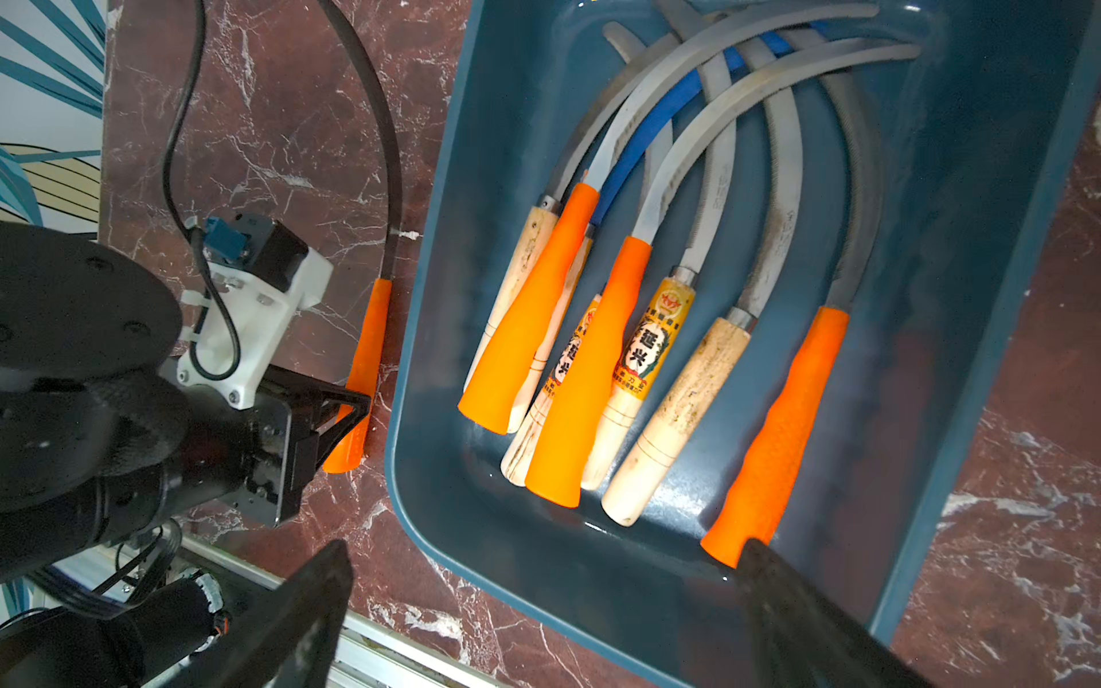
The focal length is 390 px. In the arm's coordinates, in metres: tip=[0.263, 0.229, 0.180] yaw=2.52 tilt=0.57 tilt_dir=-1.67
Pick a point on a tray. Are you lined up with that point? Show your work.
Tray: pixel (429, 335)
Where the gripper would land: (615, 437)
Gap right in the picture ≈ -0.105 m
Gap up in the picture ≈ 0.056 m
Picture right, in the arm's axes = (cos(yaw), sin(yaw)) = (cos(2.52), sin(2.52)) = (-0.813, 0.582)
Picture up, in the arm's axes = (-sin(yaw), cos(yaw)) = (-0.582, -0.813)
Move = gap right × picture right + gap up × picture up = -0.105 × (-0.813, 0.582) + 0.056 × (-0.582, -0.813) = (0.053, -0.107) m
Target = tip + move = (0.263, 0.229) + (0.053, -0.107) = (0.316, 0.122) m
Length of the move = √(0.053² + (-0.107)²) = 0.119 m
Lined up (within 0.02 m)? 0.119 ≥ 0.02, so no
